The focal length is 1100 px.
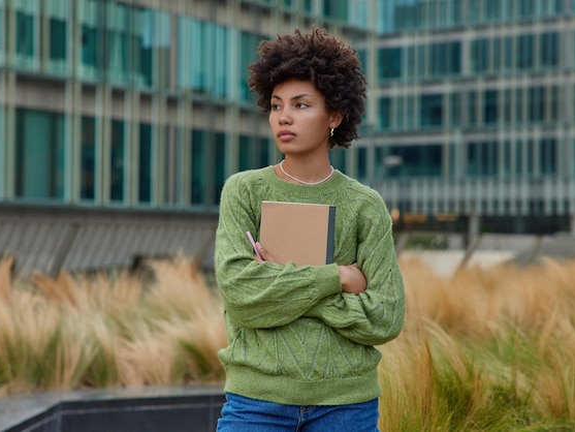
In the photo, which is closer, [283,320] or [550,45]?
[283,320]

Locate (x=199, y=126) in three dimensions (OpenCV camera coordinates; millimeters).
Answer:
(-2660, -2707, 33233)

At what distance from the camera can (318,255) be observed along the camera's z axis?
2849 millimetres

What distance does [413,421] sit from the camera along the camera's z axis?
4361 mm

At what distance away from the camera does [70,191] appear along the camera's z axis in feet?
93.5

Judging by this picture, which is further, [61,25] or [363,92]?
[61,25]

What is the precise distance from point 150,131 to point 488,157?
3555 cm

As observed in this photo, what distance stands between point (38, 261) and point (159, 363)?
365 inches

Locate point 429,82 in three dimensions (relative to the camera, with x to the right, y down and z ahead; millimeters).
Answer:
(8484, -7962, 65207)

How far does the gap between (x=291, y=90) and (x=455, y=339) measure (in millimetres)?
3766

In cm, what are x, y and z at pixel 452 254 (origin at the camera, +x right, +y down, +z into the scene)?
(297, 70, 1970)

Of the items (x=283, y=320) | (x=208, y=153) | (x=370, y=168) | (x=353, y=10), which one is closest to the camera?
(x=283, y=320)

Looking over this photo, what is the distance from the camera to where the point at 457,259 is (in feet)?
64.0

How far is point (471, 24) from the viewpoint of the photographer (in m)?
63.9

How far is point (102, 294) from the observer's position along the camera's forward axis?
9892 millimetres

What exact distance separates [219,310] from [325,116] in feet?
19.1

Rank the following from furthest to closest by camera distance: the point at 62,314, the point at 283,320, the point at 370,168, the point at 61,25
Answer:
the point at 370,168 > the point at 61,25 > the point at 62,314 > the point at 283,320

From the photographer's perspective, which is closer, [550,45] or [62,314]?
[62,314]

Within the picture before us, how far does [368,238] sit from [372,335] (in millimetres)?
272

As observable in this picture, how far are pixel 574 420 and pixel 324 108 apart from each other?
2806mm

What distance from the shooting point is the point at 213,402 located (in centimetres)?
688

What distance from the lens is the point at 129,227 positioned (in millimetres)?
19530

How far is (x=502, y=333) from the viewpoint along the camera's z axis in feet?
22.9
